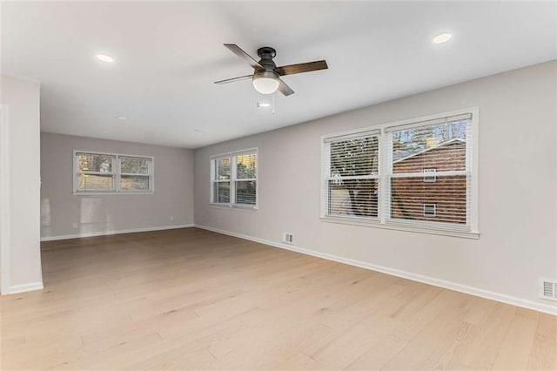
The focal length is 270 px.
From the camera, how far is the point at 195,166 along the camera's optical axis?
834 cm

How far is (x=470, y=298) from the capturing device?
2.94m

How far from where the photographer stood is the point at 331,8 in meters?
1.87

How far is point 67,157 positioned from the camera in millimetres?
6289

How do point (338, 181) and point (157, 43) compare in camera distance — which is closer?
point (157, 43)

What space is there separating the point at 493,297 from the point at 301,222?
2.88 m

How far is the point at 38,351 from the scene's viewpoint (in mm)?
1945

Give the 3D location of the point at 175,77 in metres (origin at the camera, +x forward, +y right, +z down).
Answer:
(3.05, -1.16, -1.21)

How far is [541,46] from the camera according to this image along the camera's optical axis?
7.72 ft

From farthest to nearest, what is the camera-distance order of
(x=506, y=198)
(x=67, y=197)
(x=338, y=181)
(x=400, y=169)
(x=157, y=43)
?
1. (x=67, y=197)
2. (x=338, y=181)
3. (x=400, y=169)
4. (x=506, y=198)
5. (x=157, y=43)

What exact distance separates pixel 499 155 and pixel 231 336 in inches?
127

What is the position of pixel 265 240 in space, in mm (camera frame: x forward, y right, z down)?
(5801, -288, 1180)

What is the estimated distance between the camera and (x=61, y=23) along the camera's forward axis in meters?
2.04

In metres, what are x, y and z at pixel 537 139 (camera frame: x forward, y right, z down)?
(2.69, 2.56, -0.45)

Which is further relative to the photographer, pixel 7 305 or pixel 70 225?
pixel 70 225

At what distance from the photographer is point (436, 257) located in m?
3.34

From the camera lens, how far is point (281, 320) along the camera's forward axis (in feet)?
8.04

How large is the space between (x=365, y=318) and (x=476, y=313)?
1089 millimetres

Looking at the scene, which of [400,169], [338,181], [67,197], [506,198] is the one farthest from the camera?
[67,197]

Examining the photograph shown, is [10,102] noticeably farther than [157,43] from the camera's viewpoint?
Yes

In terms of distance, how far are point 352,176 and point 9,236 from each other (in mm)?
4420

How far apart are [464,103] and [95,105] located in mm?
4992

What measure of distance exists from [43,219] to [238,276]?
520 cm
